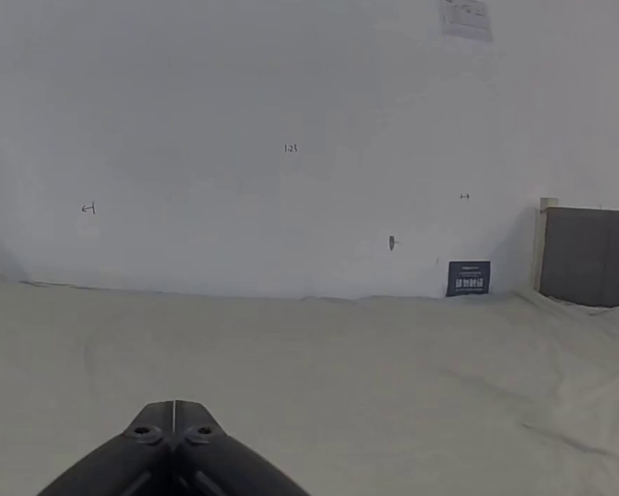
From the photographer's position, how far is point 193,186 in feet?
2.871

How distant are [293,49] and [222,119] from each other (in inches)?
9.50

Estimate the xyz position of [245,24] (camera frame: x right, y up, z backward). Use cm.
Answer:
(-12.0, 52.4, -84.7)

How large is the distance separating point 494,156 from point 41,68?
1183 mm

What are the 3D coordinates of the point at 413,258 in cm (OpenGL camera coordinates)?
(26.6, -2.6, -101.3)

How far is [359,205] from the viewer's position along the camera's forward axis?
0.962m

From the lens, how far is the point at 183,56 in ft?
2.712

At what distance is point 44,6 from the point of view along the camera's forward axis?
72.3 centimetres

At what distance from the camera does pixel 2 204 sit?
0.775 m

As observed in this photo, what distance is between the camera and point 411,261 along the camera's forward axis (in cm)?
101.2

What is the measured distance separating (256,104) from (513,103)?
0.721 meters

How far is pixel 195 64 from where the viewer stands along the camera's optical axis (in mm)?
836

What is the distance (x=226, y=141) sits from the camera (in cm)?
87.6

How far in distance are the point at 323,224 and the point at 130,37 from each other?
0.638 metres

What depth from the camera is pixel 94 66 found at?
30.78 inches

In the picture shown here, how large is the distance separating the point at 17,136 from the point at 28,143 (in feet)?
0.124

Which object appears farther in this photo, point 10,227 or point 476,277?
point 476,277

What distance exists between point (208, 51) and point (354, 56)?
350 millimetres

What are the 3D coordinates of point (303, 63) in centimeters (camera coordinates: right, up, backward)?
(0.8, 42.5, -88.9)
